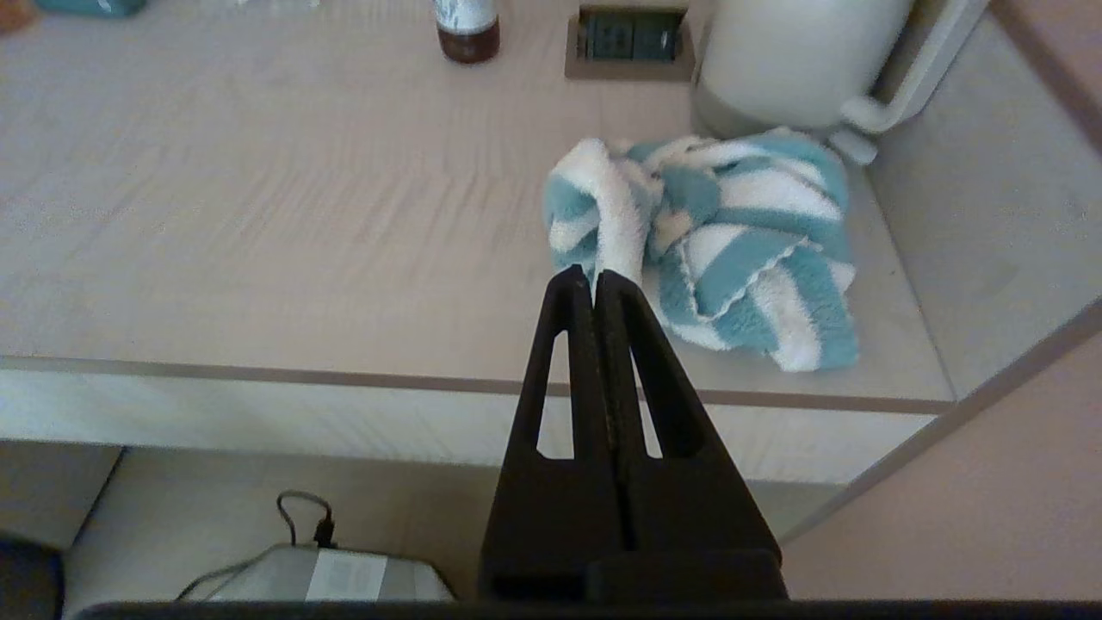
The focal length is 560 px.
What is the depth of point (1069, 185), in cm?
28.0
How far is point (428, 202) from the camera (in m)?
0.48
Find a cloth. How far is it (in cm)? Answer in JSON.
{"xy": [715, 245], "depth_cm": 35.0}
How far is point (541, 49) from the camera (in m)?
0.61
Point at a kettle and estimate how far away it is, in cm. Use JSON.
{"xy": [796, 57], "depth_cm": 40.2}
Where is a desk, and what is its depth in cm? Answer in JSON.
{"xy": [258, 215], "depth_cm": 46.8}
